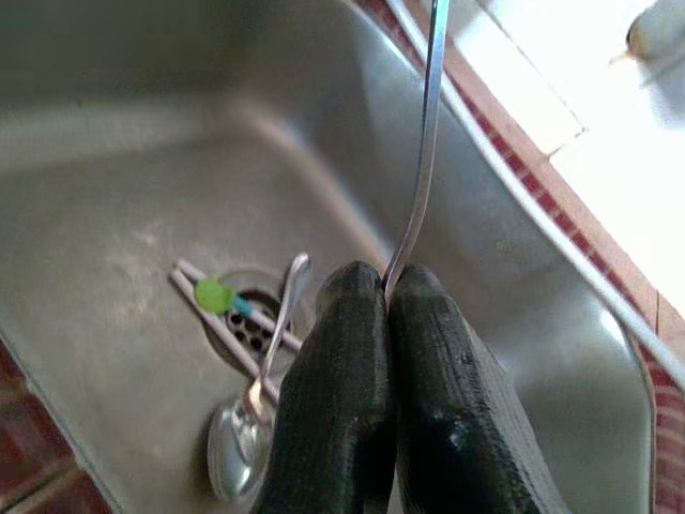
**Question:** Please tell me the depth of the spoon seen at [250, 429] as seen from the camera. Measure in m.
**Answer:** 0.263 m

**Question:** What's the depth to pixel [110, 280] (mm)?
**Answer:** 267 mm

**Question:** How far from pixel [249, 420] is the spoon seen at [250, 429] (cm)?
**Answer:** 0.6 cm

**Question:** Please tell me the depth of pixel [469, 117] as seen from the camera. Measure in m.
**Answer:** 0.325 m

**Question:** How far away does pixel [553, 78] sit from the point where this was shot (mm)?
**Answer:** 359 mm

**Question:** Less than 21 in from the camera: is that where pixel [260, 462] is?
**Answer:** Yes

